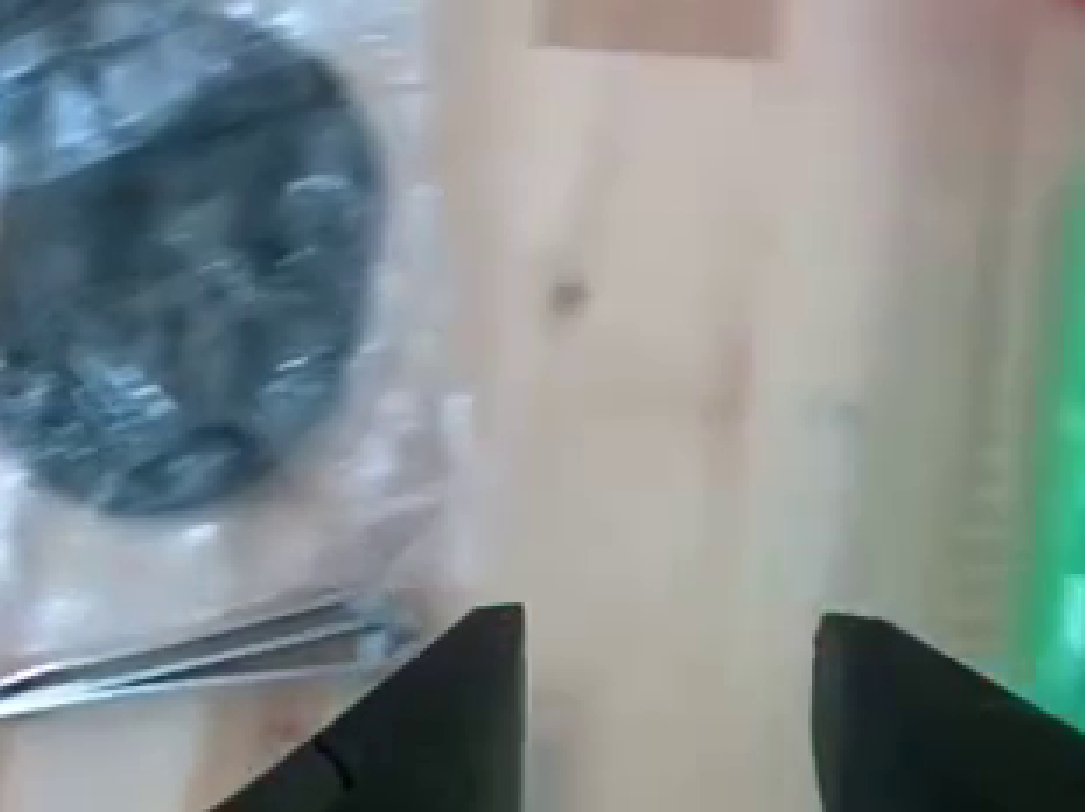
Query: In a 1x2 grid whose cells are indexed by increasing x, which cell contains the plastic-wrapped dark disc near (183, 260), column 1 or column 0?
Result: Column 0
Query: If the plastic-wrapped dark disc were slid straight up to the top edge of the photo, would it still be in the left half?
Result: Yes
